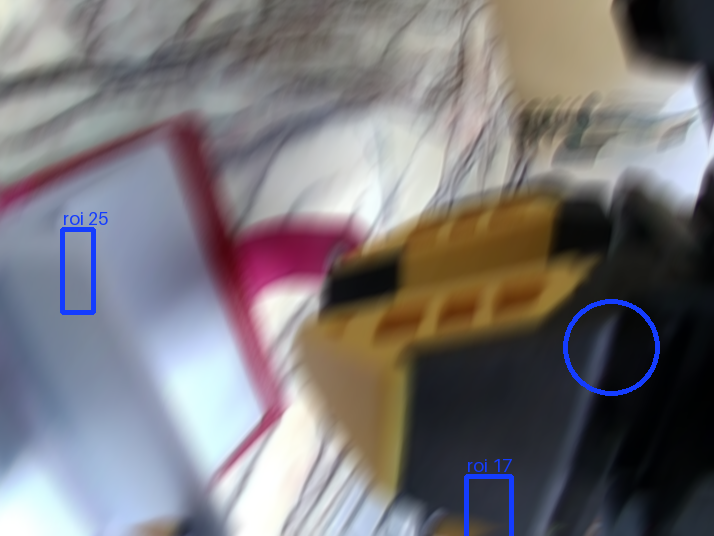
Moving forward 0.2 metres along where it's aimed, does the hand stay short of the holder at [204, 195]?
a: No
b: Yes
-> a
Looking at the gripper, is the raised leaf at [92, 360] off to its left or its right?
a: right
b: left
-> b
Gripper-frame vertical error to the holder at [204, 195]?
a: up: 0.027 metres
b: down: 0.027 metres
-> a
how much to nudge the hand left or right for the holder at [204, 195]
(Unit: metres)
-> Left: 0.020 metres.
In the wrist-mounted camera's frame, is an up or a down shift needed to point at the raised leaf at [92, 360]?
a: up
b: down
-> a
